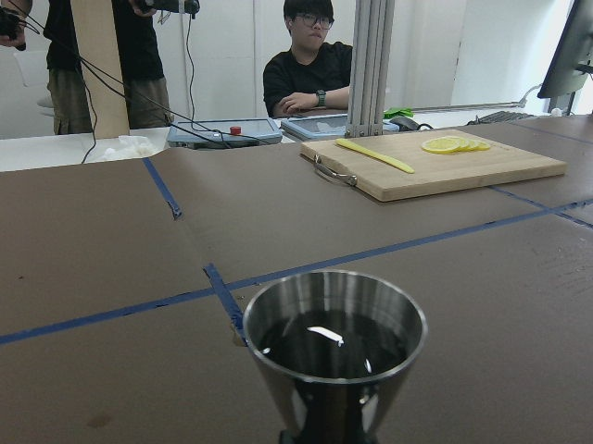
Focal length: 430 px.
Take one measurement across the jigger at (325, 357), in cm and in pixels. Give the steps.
Physical size ≈ 5.8 cm
Endpoints: (254, 357), (416, 357)
Size in the image = 416 - 254 = 162 px
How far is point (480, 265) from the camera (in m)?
0.389
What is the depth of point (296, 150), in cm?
73.1
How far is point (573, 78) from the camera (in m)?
1.219
